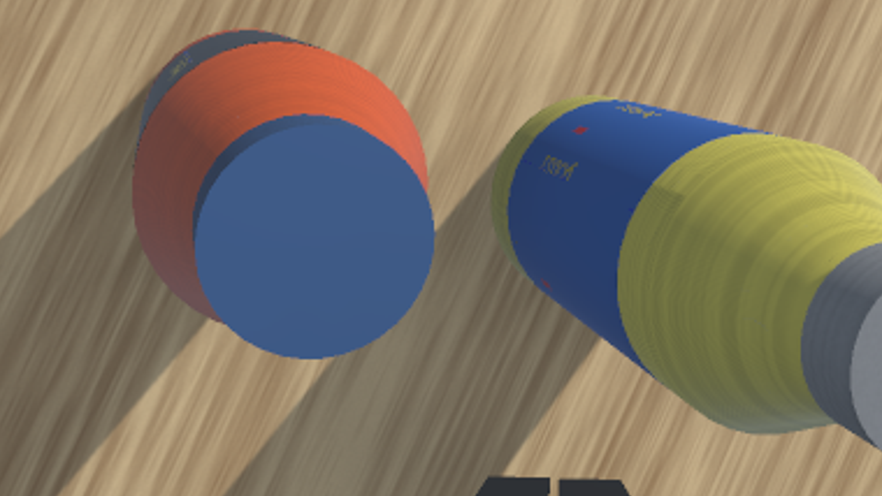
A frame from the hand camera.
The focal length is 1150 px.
For this frame, decide whether the end effector is aligned with the bottle at (284, 193) to within 1 inch. (Y/N) -> N
Gripper needs to face the bottle at (760, 279). What's the shift across and up/down (inches)? -> 1.3 right, 0.2 up
to reach point (356, 179) do the jaws go right? (Y/N) -> N
